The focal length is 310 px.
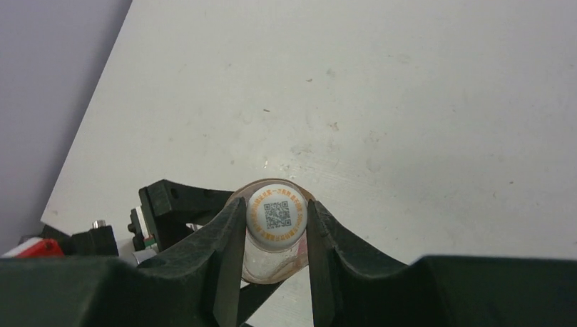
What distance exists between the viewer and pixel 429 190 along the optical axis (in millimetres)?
471

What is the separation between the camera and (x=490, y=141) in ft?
1.53

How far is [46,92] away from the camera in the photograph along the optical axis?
0.58 m

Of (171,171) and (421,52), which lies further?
(171,171)

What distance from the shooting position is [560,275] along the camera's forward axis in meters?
0.03

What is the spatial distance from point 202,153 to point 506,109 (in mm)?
502

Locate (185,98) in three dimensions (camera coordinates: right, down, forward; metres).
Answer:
(-0.201, -0.127, 0.598)

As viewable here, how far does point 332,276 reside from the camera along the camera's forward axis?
0.246 feet

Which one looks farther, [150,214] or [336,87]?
[336,87]

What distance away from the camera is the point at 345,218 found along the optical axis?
1.608 ft

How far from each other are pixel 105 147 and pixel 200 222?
19.88 inches

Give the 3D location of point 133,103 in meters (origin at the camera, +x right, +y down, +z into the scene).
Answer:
(-0.316, -0.123, 0.623)

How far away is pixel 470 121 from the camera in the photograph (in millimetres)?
478

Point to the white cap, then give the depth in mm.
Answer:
(277,215), 145 mm

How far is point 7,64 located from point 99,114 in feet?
0.54

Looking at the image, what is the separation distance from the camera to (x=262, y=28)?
59.0 centimetres

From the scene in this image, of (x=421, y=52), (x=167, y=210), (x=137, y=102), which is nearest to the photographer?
(x=167, y=210)

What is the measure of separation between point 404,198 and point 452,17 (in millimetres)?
312
